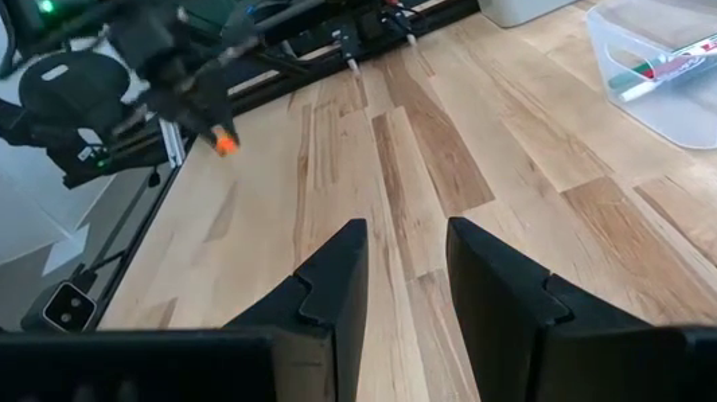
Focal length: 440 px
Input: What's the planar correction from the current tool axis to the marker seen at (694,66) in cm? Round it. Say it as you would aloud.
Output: Twenty-seven centimetres to the right and zero centimetres up
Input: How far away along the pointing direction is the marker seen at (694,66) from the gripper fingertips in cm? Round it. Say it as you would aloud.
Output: Twenty-eight centimetres
